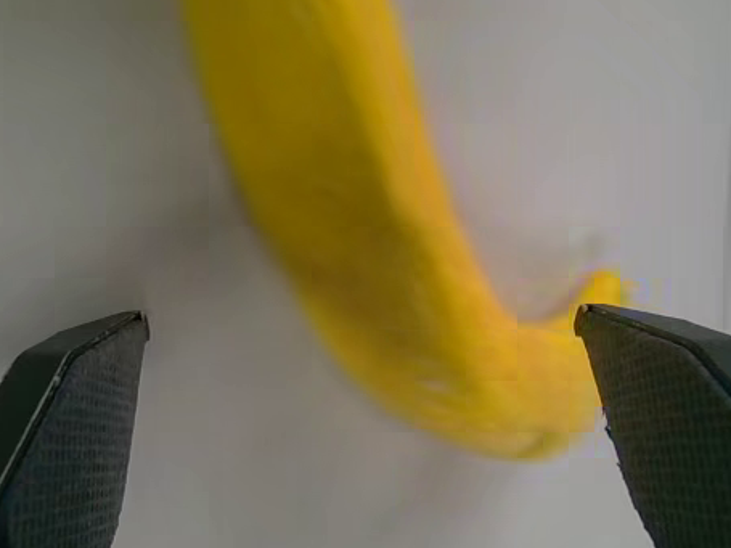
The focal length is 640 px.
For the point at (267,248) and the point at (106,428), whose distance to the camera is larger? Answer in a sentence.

The point at (267,248), it's more distant.

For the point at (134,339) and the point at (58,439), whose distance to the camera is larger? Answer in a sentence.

The point at (134,339), it's more distant.

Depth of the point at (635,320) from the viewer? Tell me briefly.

Depth: 9.0 cm.

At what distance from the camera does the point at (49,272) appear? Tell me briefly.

Close to 9.1 cm.

